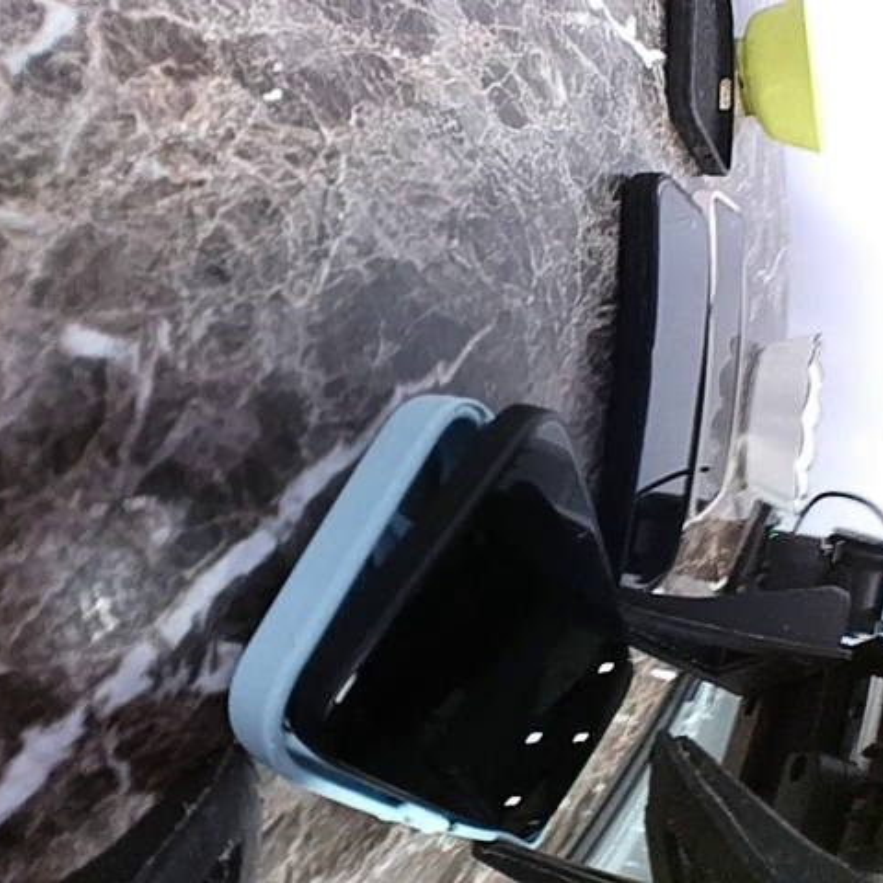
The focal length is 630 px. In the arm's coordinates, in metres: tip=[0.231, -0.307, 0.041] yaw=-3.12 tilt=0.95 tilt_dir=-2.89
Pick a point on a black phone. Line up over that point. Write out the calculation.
Black phone: pixel (464, 681)
Spot straight below the gripper: (386, 745)
Offset right in the image ~ 0.023 m
Offset up in the image ~ 0.002 m
Image right, in the arm's axes = (cos(yaw), sin(yaw)) = (cos(-3.12), sin(-3.12)) = (-1.000, -0.022)
Image up, in the arm's axes = (-sin(yaw), cos(yaw)) = (0.022, -1.000)
Move = offset right * image right + offset up * image up = 0.023 * (-1.000, -0.022) + 0.002 * (0.022, -1.000) = (-0.023, -0.003) m
Goal = tip + move = (0.231, -0.307) + (-0.023, -0.003) = (0.208, -0.310) m
Distance to move = sqrt((-0.023)**2 + (-0.003)**2) = 0.023 m
Lined up already (within 0.02 m)? 0.023 >= 0.02, so no
